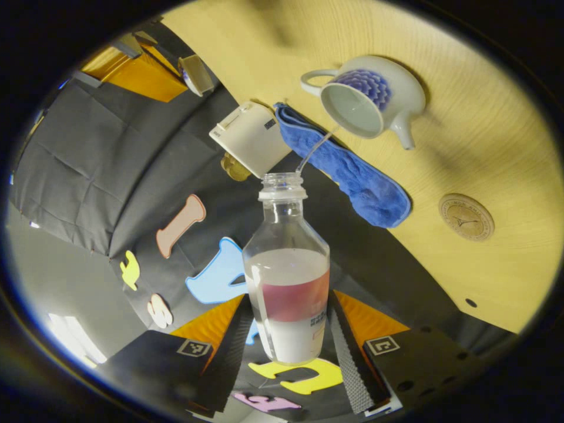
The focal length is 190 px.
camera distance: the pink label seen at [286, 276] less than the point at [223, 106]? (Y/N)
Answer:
Y
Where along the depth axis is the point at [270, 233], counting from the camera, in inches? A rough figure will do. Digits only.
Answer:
4
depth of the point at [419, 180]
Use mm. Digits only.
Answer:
203
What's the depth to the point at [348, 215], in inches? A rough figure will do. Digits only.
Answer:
19
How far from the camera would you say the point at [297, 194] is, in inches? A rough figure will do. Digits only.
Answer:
4
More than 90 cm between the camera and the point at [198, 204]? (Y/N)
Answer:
N
